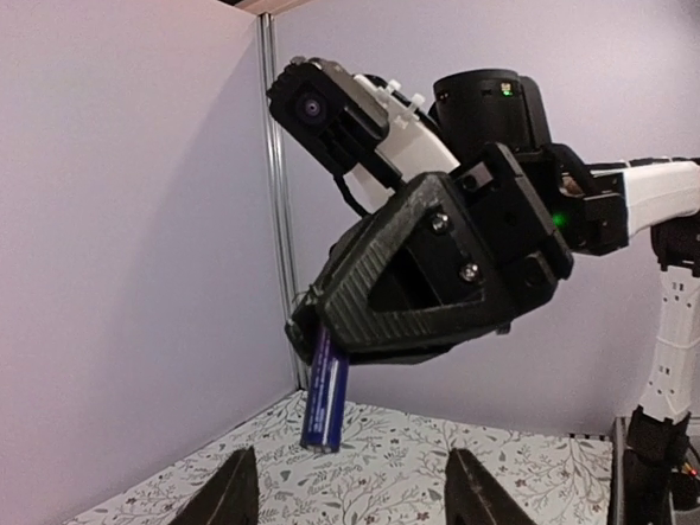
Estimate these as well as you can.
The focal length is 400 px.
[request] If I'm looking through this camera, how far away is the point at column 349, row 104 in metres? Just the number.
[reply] 0.160
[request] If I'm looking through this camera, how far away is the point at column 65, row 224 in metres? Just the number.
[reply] 0.523
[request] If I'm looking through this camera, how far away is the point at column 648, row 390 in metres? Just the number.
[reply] 0.398
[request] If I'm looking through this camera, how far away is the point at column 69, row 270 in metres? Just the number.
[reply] 0.528
